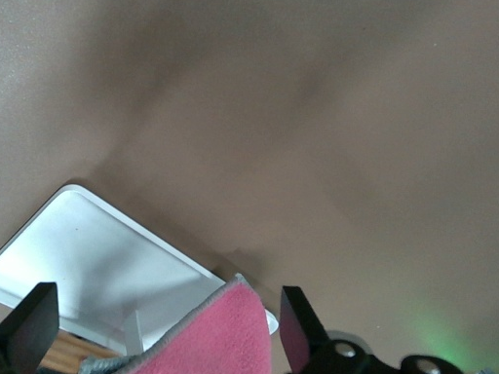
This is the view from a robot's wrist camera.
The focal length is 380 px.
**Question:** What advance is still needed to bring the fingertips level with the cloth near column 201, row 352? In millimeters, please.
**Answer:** Approximately 52 mm.

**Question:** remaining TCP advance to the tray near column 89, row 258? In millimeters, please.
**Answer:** 105 mm forward.

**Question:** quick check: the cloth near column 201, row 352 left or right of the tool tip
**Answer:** Right, that's it.

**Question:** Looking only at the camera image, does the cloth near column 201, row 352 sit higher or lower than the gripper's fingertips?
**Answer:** In the camera image, the cloth near column 201, row 352 appears lower than the gripper's fingertips.

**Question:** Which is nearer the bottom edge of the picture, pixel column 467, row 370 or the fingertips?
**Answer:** Pixel column 467, row 370 is closer to the bottom edge than the fingertips.

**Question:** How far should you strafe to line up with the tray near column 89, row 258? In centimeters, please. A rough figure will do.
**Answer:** Roughly 7 cm left.

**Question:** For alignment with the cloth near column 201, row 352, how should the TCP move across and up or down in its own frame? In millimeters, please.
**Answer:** You'd move 14 mm right and 53 mm down.

